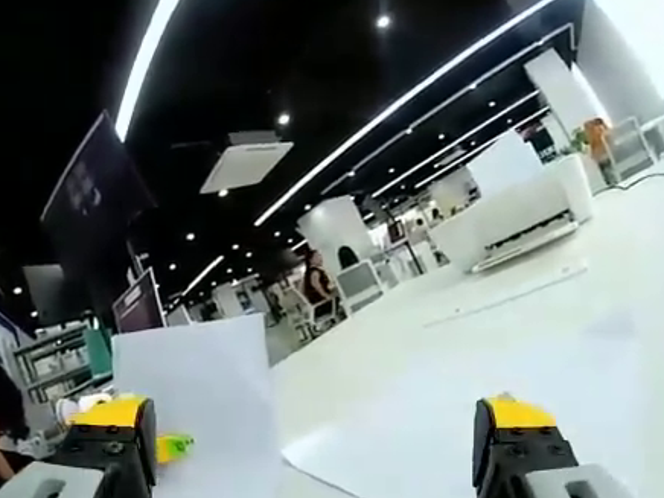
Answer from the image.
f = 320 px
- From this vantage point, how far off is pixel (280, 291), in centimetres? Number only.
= 507
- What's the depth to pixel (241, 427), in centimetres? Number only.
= 27
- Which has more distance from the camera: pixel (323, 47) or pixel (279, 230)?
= pixel (279, 230)
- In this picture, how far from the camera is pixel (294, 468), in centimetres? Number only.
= 25
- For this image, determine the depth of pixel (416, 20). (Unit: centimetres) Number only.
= 273
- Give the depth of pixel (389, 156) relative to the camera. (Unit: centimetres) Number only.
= 577
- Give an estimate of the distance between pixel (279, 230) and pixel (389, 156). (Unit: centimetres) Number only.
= 246
